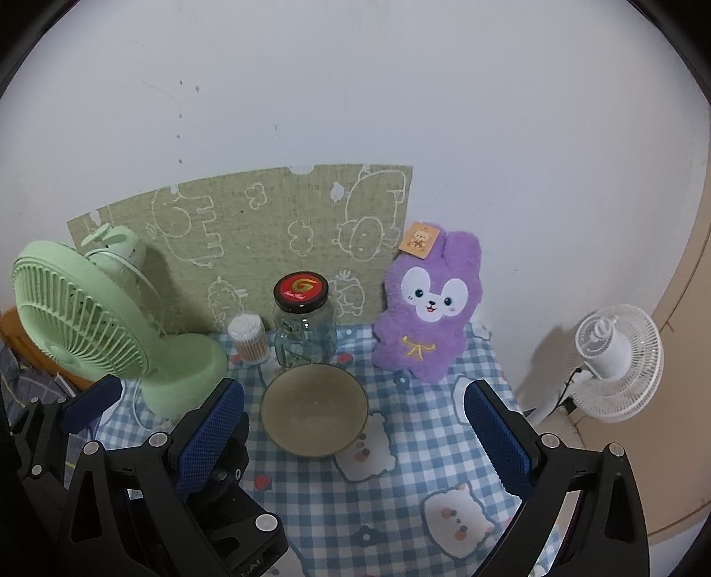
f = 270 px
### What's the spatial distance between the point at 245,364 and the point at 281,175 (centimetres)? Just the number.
29.3

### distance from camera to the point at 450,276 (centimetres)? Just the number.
33.6

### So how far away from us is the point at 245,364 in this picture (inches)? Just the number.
16.3

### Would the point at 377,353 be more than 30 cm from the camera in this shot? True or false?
True.

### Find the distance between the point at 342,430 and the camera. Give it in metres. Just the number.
0.293

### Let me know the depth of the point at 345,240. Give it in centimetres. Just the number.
37.4

